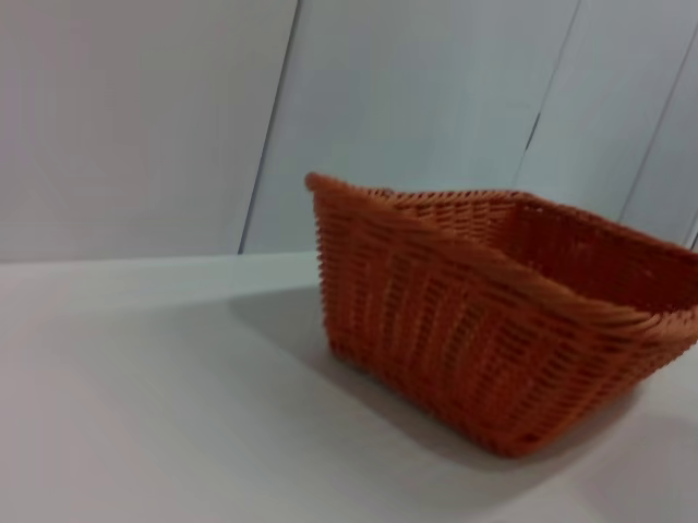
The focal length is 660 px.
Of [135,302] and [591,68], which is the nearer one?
[135,302]

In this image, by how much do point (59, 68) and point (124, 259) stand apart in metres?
0.126

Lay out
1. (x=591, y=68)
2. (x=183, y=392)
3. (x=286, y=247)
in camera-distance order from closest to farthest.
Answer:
(x=183, y=392)
(x=286, y=247)
(x=591, y=68)

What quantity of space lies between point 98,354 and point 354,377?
130mm

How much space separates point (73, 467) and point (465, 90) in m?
0.485

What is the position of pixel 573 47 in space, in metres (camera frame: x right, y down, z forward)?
(0.241, -0.227, 0.700)

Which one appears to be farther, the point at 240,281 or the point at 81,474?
the point at 240,281

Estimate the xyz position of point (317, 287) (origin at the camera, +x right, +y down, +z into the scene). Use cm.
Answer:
(-1.7, 1.7, 48.3)

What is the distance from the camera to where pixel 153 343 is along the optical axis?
0.336m

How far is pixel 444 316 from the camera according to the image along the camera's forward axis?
0.312 m

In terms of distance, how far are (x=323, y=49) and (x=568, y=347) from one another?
299 mm

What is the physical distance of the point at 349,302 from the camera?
356 millimetres

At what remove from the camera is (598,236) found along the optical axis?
506 mm

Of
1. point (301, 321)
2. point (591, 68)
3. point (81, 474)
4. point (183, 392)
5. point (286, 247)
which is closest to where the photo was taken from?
point (81, 474)

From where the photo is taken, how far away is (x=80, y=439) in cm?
25.1

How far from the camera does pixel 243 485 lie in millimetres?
249

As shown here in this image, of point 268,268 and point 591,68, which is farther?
point 591,68

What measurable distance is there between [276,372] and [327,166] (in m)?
0.234

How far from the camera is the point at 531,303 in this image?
0.276m

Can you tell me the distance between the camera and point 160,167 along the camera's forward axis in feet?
1.413

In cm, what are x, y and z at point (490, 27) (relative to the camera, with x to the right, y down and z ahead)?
(13.2, -21.0, 59.3)

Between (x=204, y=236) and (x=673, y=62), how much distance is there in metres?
0.731

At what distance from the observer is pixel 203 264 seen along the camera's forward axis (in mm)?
467
